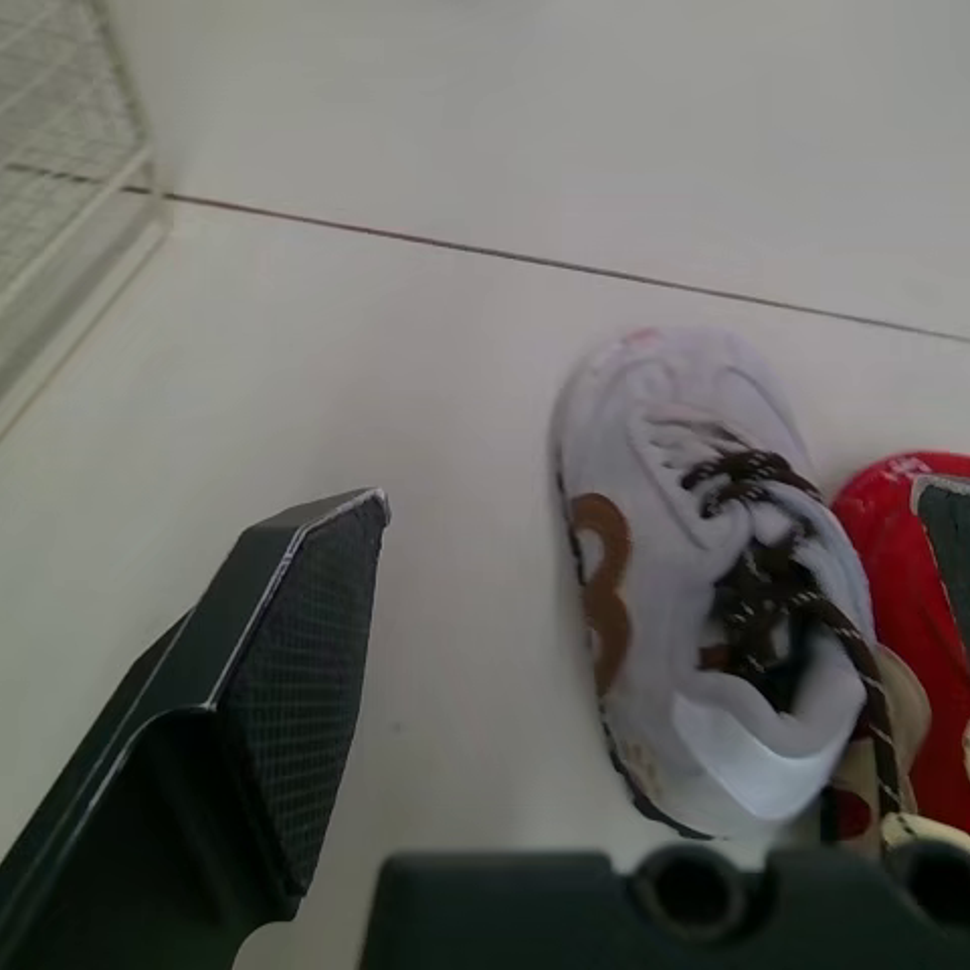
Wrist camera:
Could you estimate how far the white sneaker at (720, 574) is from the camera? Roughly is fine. About 18cm.
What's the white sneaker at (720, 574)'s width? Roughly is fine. 6cm or so.
